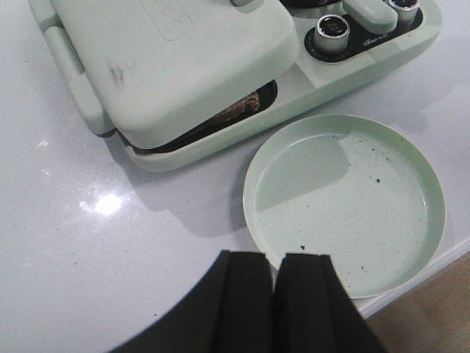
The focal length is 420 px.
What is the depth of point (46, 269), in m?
0.37
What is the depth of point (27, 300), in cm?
35.3
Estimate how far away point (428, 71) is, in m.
0.48
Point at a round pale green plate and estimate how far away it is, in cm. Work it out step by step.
Pixel: (339, 187)
Edge pixels: (249, 165), (440, 238)
Size in pixels = √((440 − 249)² + (238 − 165)²) = 204 px
Physical size ≈ 18.4 cm
Distance = focal length × physical size ÷ size in pixels = 420 × 18.4 ÷ 204 = 37.9 cm
